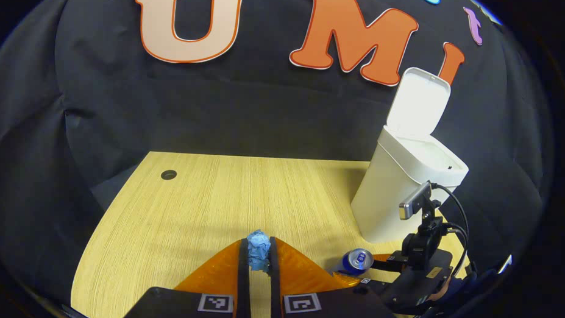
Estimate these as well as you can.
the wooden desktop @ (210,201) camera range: 504 millimeters.
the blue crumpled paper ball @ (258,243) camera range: 124 millimeters.
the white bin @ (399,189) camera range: 352 millimeters.
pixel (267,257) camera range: 116 millimeters.
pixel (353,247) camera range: 437 millimeters.
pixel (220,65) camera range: 419 millimeters.
